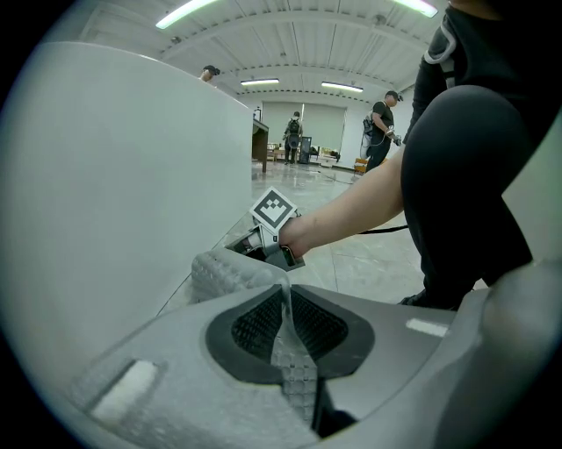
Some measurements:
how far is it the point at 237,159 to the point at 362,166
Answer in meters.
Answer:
4.753
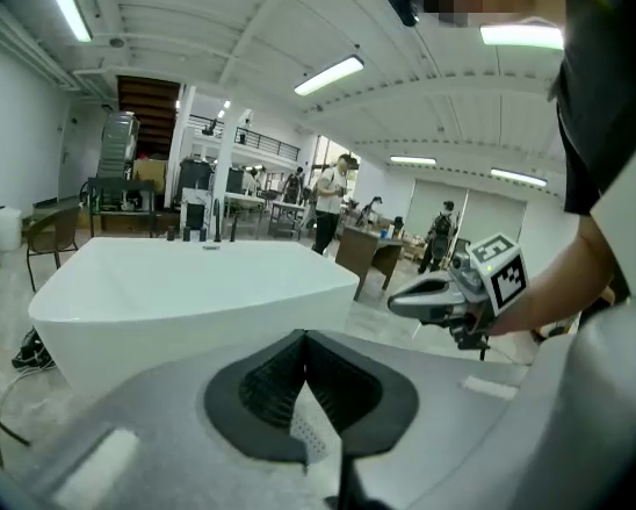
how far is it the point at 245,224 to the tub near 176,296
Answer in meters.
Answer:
3.028
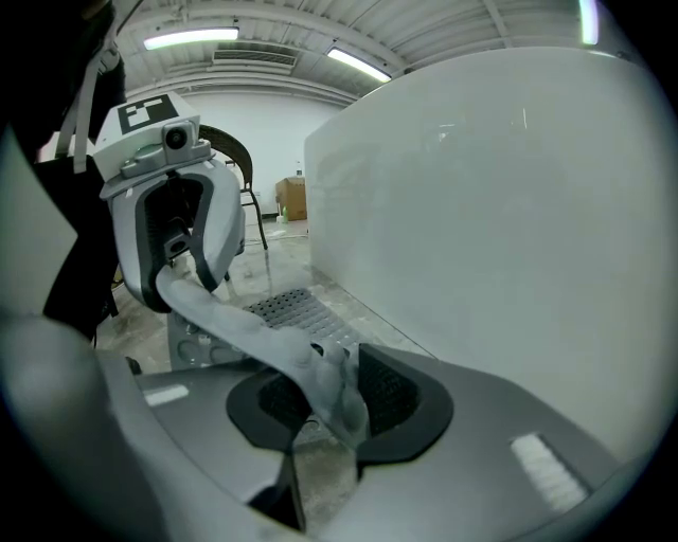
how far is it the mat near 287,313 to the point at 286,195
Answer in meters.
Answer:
2.274
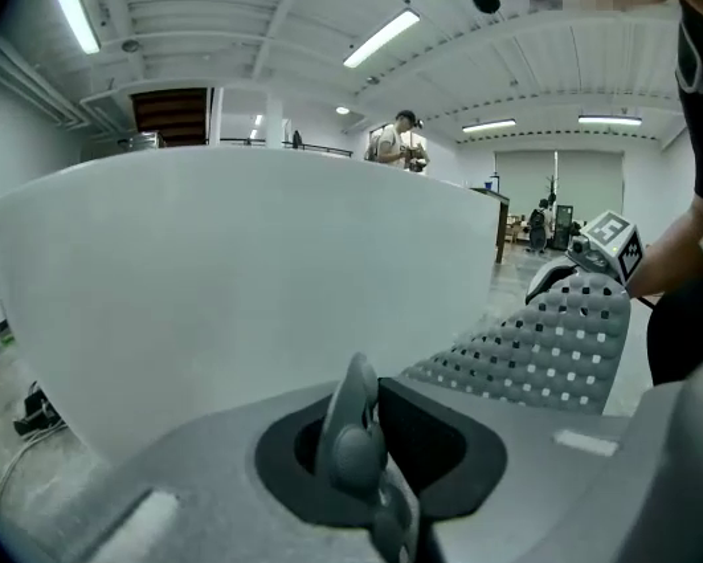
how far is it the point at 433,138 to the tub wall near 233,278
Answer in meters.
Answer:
5.894
